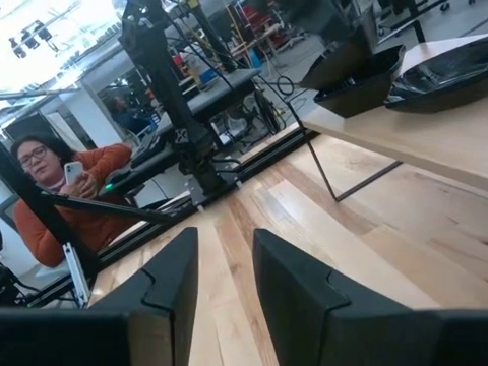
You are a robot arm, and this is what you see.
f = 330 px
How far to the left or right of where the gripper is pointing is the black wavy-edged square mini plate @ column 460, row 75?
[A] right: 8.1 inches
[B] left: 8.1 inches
[A] right: 8.1 inches
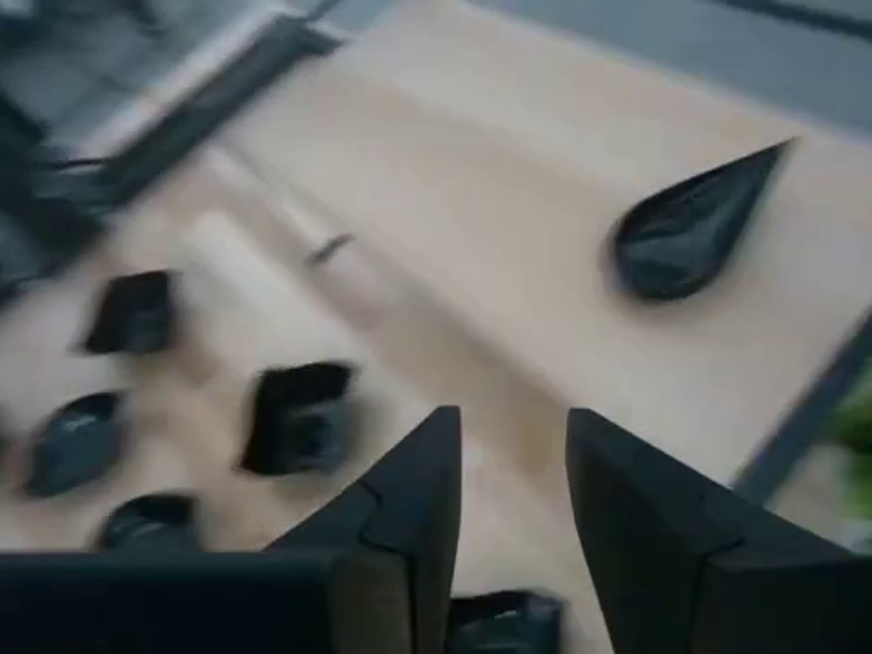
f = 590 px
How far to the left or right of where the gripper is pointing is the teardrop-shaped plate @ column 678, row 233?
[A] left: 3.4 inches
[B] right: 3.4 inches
[B] right: 3.4 inches
